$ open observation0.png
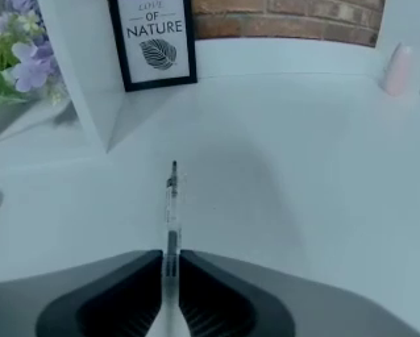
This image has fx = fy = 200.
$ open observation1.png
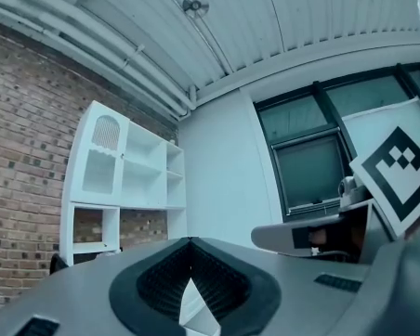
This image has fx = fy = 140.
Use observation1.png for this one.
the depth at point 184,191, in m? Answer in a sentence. That's 1.364 m.
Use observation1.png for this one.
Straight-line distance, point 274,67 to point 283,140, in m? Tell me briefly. Somewhere around 0.924 m.
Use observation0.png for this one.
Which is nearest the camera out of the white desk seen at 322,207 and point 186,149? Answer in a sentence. The white desk seen at 322,207 sits closer.
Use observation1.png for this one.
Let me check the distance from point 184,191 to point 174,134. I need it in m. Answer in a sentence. I get 0.986 m.
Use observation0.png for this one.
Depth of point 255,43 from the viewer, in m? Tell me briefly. Close to 0.381 m.
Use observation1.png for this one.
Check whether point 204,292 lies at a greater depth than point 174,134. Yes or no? No.
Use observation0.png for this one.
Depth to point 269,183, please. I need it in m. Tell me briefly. 0.208 m.
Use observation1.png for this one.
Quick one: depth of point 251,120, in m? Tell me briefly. Depth: 1.580 m.
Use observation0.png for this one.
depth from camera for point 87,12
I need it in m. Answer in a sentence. I'd say 0.178 m.
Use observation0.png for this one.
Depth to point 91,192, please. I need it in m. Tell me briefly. About 0.187 m.
